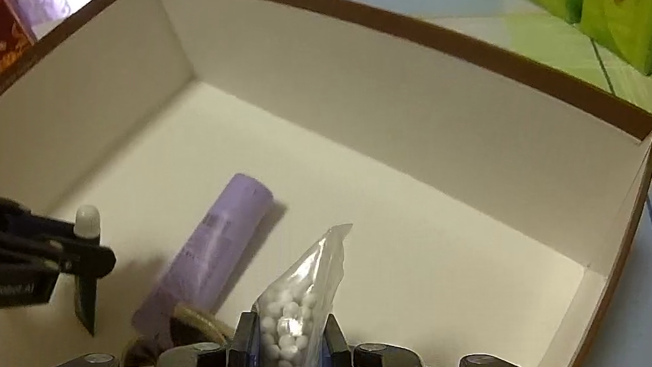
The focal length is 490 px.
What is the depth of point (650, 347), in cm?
20.1
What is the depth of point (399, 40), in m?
0.218
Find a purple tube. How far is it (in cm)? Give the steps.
Position in the image: (197, 276)
Opposite edges: (154, 339), (263, 186)
Apparent size = √((263 − 154)² + (339 − 186)²) = 188 px
Real size ≈ 10.7 cm
Depth = focal length × real size ÷ apparent size = 490 × 10.7 ÷ 188 = 27.9 cm
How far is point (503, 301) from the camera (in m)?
0.239
